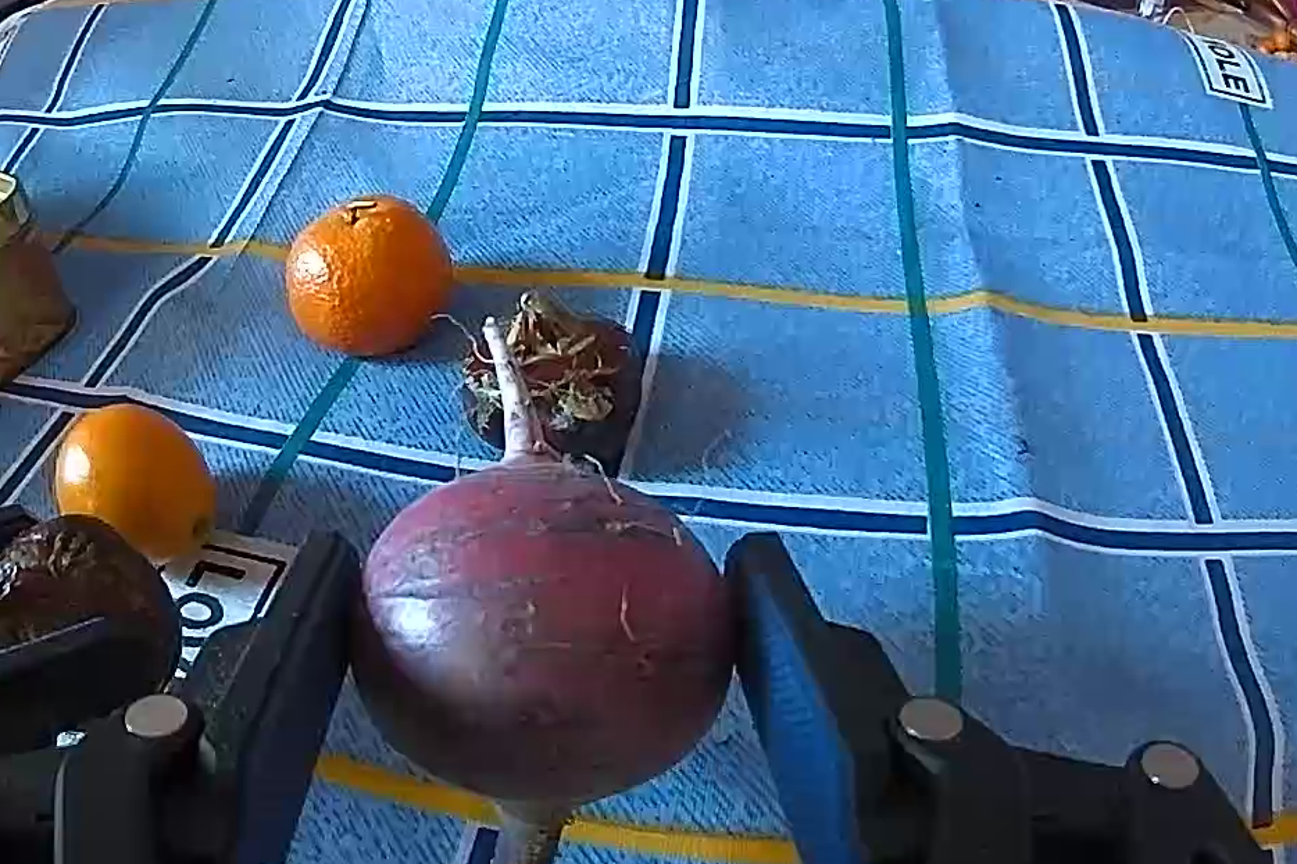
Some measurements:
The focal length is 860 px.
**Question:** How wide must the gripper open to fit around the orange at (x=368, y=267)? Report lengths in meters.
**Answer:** ~0.05m

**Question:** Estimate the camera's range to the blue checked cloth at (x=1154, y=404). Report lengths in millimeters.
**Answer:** ~190mm

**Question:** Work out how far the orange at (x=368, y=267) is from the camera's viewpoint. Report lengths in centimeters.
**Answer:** ~22cm

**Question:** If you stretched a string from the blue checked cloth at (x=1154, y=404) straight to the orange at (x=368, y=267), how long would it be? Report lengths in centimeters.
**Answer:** ~22cm

